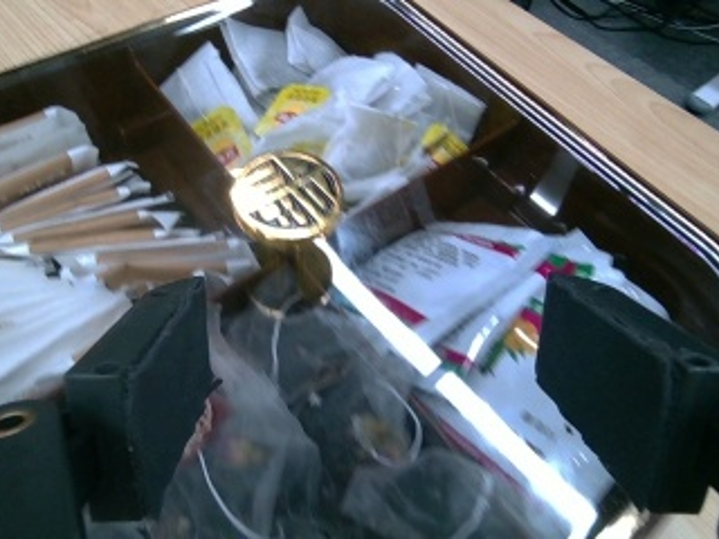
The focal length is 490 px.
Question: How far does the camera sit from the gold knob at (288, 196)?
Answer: It's 14.1 cm away.

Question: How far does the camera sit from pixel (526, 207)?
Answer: It's 23.8 cm away.

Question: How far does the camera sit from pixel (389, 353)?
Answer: It's 15.1 cm away.

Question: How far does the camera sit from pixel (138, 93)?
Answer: It's 22.0 cm away.

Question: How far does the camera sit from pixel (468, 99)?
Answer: It's 22.8 cm away.

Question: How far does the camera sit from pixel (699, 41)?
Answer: It's 157.0 cm away.

